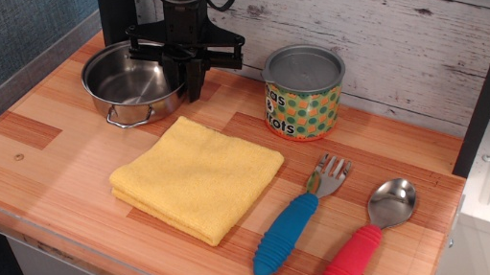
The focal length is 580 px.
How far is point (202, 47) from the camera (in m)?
0.505
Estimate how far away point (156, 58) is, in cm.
51.8
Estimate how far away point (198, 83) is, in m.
0.521
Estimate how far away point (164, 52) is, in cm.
50.6
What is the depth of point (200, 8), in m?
0.481
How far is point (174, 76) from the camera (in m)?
0.518
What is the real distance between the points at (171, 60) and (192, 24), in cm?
4.2
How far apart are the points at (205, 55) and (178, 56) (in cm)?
2.5
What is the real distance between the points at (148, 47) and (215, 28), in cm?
6.2
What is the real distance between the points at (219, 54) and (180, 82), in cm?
5.0
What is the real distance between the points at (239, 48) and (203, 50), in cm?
3.1
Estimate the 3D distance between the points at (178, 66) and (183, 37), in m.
0.038
